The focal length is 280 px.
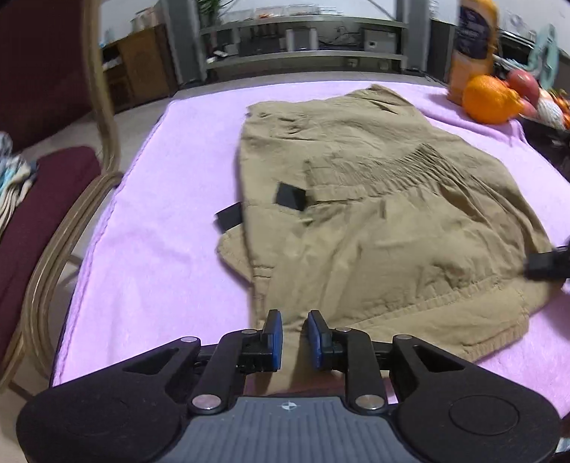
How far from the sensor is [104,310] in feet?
0.590

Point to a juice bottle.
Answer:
(475, 41)

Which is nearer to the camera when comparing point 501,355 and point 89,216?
point 501,355

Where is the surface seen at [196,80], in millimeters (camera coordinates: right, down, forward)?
(-731, -1259, 1982)

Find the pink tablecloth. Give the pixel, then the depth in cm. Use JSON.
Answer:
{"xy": [169, 252], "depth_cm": 21.9}

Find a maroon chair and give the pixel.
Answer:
(38,199)

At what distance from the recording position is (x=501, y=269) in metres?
0.167

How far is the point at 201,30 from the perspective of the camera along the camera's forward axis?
167.9cm

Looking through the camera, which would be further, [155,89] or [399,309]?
[155,89]

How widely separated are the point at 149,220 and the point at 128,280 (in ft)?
0.234

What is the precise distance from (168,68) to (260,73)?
0.755 m

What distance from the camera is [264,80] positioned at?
6.119 ft

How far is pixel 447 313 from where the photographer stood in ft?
0.469

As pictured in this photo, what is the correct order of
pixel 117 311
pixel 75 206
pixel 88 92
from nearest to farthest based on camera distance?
pixel 117 311 → pixel 75 206 → pixel 88 92

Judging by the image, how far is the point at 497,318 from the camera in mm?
131

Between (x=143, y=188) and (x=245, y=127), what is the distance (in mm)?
139

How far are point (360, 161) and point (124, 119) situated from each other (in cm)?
212.1

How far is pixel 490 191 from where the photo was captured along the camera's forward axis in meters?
0.214

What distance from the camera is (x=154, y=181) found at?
0.302 meters

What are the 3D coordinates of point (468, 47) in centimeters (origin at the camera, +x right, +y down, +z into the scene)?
(34.7, -36.6, 36.2)
